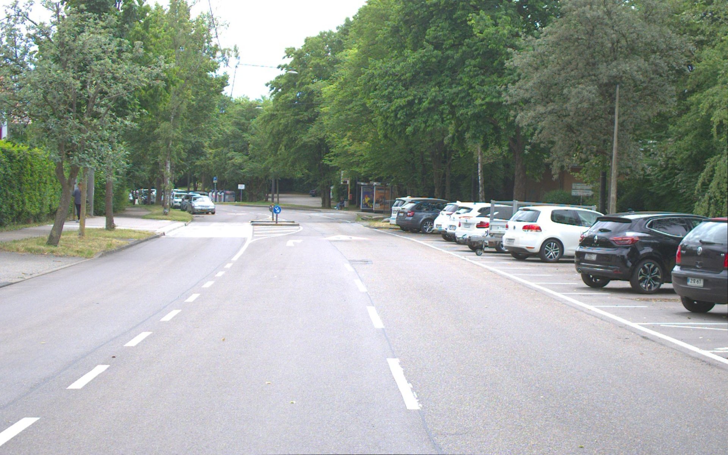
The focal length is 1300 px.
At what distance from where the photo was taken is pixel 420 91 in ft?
178

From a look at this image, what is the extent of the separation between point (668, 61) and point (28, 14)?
2028cm

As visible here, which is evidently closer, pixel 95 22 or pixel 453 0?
pixel 95 22

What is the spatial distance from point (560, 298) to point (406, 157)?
185ft

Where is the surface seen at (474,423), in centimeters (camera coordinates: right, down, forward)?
(79, 140, 910)

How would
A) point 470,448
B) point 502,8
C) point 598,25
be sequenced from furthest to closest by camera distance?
point 502,8, point 598,25, point 470,448

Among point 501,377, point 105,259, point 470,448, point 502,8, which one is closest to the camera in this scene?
point 470,448

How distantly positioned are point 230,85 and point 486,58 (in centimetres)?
2608

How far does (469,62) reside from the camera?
178ft

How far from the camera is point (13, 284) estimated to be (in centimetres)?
2167

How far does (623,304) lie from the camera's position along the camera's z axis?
786 inches

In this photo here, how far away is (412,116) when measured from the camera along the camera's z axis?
2140 inches

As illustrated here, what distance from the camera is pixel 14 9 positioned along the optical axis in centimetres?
3244

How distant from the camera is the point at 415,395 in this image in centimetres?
1033

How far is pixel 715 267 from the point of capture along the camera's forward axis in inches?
709

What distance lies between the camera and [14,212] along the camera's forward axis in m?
44.3

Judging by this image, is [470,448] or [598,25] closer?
[470,448]

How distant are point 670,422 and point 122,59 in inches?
950

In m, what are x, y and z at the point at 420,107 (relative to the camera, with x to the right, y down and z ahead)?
(2.45, -4.77, 54.28)

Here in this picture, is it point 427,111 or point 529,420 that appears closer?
point 529,420

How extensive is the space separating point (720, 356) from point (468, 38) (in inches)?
1954

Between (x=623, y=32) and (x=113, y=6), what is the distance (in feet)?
51.5

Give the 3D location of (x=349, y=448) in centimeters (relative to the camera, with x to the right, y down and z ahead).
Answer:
(-8, 140, 807)
